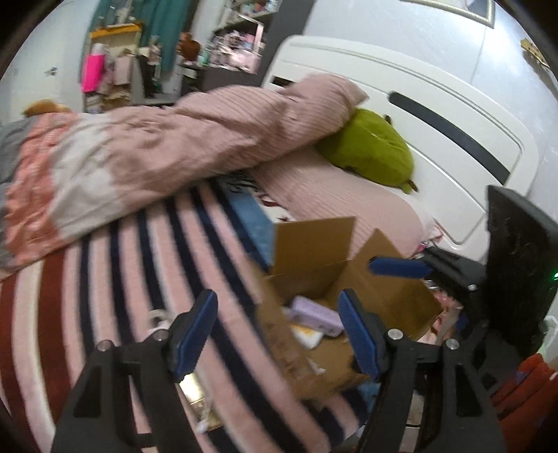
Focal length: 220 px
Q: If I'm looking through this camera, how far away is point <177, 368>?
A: About 2.5 in from the camera.
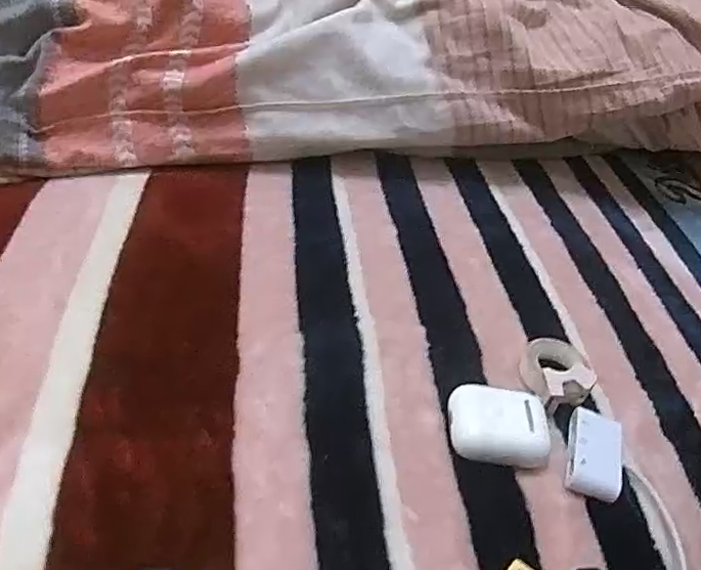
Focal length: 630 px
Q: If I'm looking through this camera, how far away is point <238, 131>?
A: About 18.1 in from the camera.
